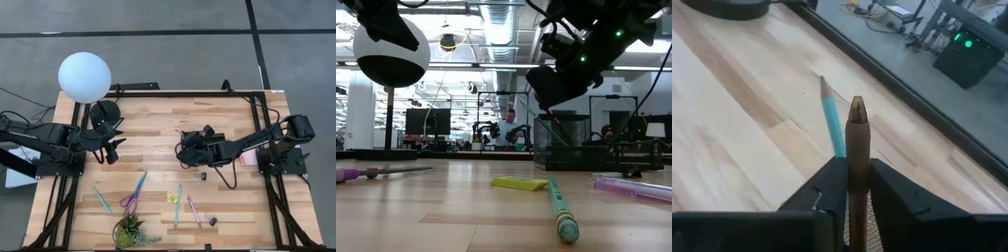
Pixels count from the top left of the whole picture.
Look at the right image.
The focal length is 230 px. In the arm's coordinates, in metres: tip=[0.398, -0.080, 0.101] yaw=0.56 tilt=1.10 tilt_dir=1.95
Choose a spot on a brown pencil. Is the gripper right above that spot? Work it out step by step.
Brown pencil: at (856, 133)
Spot straight below the gripper: (858, 165)
Gap right in the picture ≈ -0.010 m
Gap up in the picture ≈ 0.001 m
Picture right, in the arm's axes = (cos(yaw), sin(yaw)) = (cos(0.56), sin(0.56)) = (0.847, 0.531)
Picture up, in the arm's axes = (-sin(yaw), cos(yaw)) = (-0.531, 0.847)
Move = gap right * picture right + gap up * picture up = -0.010 * (0.847, 0.531) + 0.001 * (-0.531, 0.847) = (-0.009, -0.004) m
New position = tip + move = (0.398, -0.080) + (-0.009, -0.004) = (0.389, -0.084) m
Length of the move = sqrt((-0.009)^2 + (-0.004)^2) = 0.010 m
Lined up (within 0.02 m)? 0.010 < 0.02, so yes
